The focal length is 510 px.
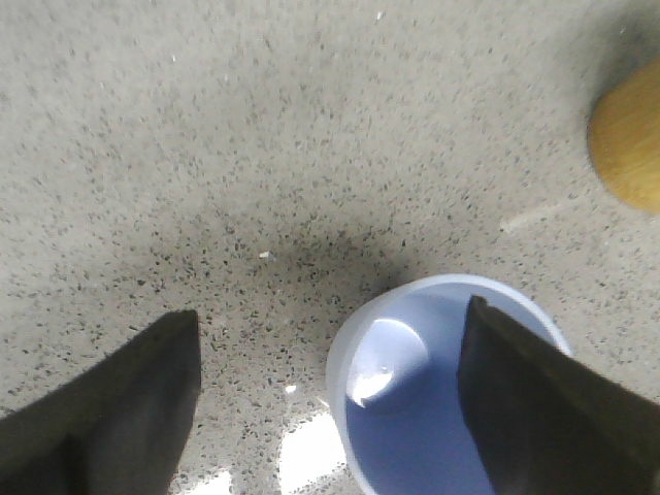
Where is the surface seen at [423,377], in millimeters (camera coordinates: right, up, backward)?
(45, -74, -251)

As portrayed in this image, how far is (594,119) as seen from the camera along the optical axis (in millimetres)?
282

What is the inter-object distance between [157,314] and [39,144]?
0.10 meters

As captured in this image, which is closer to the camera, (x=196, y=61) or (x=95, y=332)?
(x=95, y=332)

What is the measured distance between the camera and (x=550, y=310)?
270 mm

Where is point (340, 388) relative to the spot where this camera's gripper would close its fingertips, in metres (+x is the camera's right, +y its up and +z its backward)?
(0.004, -0.021, -0.053)

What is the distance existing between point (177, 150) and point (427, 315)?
0.15 meters

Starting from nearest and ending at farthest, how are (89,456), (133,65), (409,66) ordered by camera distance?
1. (89,456)
2. (133,65)
3. (409,66)

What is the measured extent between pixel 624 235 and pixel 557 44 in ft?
0.37

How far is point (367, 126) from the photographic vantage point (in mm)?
270

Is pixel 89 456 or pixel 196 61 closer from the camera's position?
pixel 89 456

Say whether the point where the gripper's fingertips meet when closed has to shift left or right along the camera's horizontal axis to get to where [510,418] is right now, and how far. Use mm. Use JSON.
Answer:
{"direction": "right", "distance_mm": 33}

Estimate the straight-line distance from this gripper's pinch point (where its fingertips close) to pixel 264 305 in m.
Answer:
0.14

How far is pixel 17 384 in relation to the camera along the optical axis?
227mm

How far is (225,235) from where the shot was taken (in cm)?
24.9

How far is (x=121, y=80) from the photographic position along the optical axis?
0.828ft

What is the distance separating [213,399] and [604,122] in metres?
0.24

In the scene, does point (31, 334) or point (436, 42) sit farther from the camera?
point (436, 42)

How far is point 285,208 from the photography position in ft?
0.84

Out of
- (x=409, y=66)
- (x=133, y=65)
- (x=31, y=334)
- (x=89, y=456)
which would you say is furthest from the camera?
(x=409, y=66)

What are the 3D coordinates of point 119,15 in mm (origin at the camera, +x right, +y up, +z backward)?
(-106, 105, -257)

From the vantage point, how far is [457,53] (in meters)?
0.28

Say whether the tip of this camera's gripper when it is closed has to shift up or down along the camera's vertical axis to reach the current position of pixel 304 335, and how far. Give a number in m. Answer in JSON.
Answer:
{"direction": "down", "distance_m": 0.020}

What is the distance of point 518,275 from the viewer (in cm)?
27.0

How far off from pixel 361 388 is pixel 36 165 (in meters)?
0.19

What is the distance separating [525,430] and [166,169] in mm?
208

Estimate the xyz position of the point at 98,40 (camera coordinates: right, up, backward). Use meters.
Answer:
(-0.115, 0.092, -0.253)
